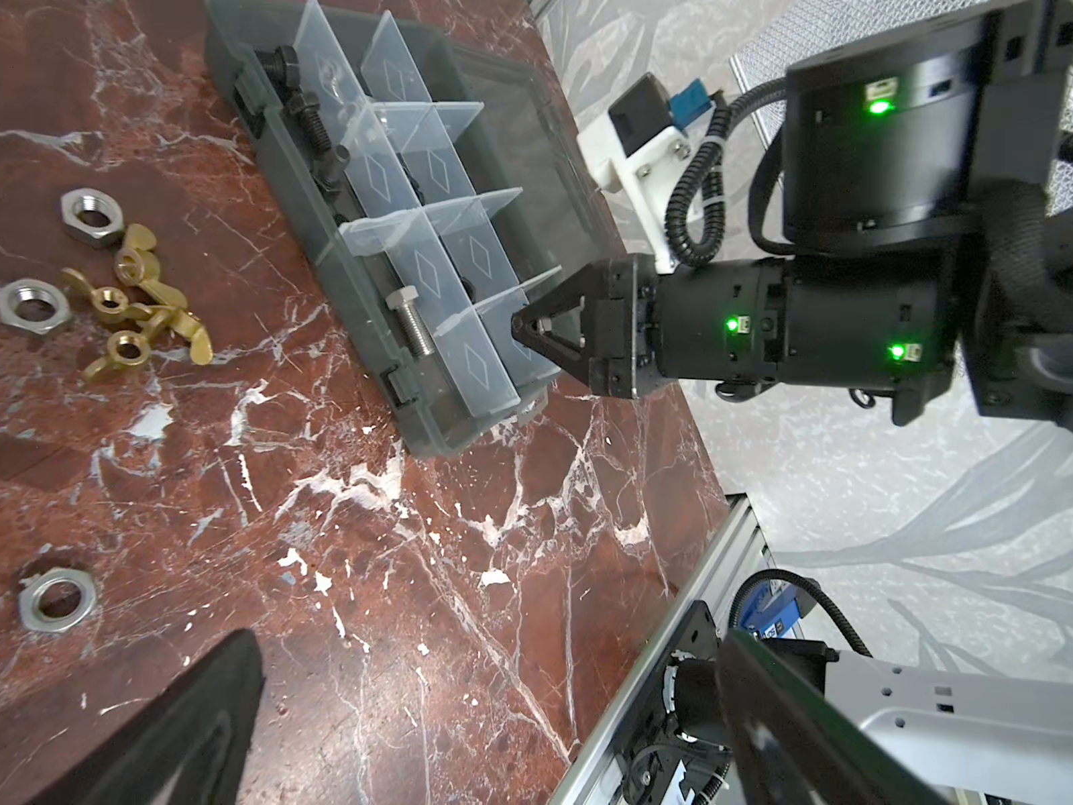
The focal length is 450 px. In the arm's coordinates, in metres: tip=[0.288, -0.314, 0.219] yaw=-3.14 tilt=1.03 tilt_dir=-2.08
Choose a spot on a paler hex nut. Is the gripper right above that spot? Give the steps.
Paler hex nut: pixel (92, 210)
Where the gripper would land: (245, 621)
Gap right in the picture ≈ -0.111 m
Gap up in the picture ≈ 0.191 m
Picture right, in the arm's axes = (cos(yaw), sin(yaw)) = (cos(-3.14), sin(-3.14)) = (-1.000, -0.002)
Picture up, in the arm's axes = (-sin(yaw), cos(yaw)) = (0.002, -1.000)
Move = gap right * picture right + gap up * picture up = -0.111 * (-1.000, -0.002) + 0.191 * (0.002, -1.000) = (0.111, -0.191) m
New position = tip + move = (0.288, -0.314) + (0.111, -0.191) = (0.399, -0.505) m
Length of the move = sqrt(0.111^2 + (-0.191)^2) = 0.221 m
Lined up (within 0.02 m)? 0.221 >= 0.02, so no
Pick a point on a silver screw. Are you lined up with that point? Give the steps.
Silver screw: pixel (400, 300)
Where the gripper would land: (245, 621)
Gap right in the picture ≈ 0.061 m
Gap up in the picture ≈ 0.198 m
Picture right, in the arm's axes = (cos(yaw), sin(yaw)) = (cos(-3.14), sin(-3.14)) = (-1.000, -0.002)
Picture up, in the arm's axes = (-sin(yaw), cos(yaw)) = (0.002, -1.000)
Move = gap right * picture right + gap up * picture up = 0.061 * (-1.000, -0.002) + 0.198 * (0.002, -1.000) = (-0.061, -0.198) m
New position = tip + move = (0.288, -0.314) + (-0.061, -0.198) = (0.227, -0.512) m
Length of the move = sqrt((-0.061)^2 + (-0.198)^2) = 0.207 m
Lined up (within 0.02 m)? 0.207 >= 0.02, so no
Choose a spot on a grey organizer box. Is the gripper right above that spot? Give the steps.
Grey organizer box: pixel (427, 241)
Where the gripper would land: (245, 621)
Gap right in the picture ≈ 0.063 m
Gap up in the picture ≈ 0.228 m
Picture right, in the arm's axes = (cos(yaw), sin(yaw)) = (cos(-3.14), sin(-3.14)) = (-1.000, -0.002)
Picture up, in the arm's axes = (-sin(yaw), cos(yaw)) = (0.002, -1.000)
Move = gap right * picture right + gap up * picture up = 0.063 * (-1.000, -0.002) + 0.228 * (0.002, -1.000) = (-0.063, -0.228) m
New position = tip + move = (0.288, -0.314) + (-0.063, -0.228) = (0.225, -0.542) m
Length of the move = sqrt((-0.063)^2 + (-0.228)^2) = 0.237 m
Lined up (within 0.02 m)? 0.237 >= 0.02, so no
